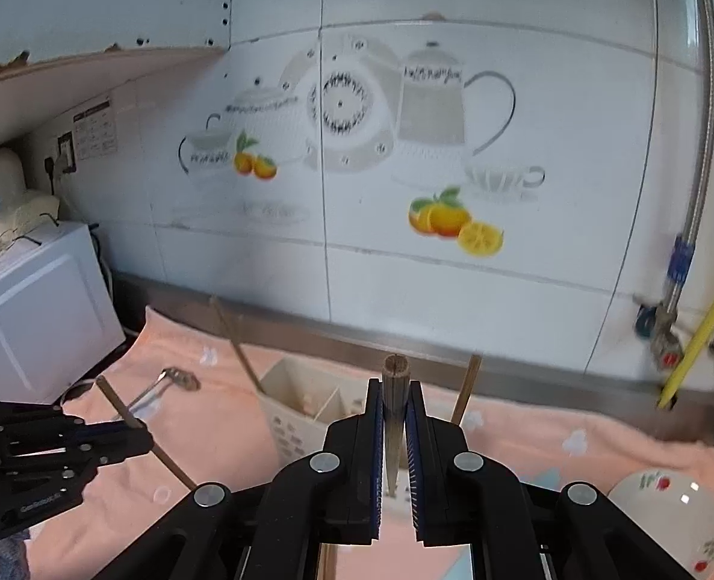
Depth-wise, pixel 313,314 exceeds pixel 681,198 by 0.251 meters.
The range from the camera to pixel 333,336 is 0.471 meters.
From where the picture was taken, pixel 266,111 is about 0.382 meters away.
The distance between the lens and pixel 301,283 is 0.480 meters.
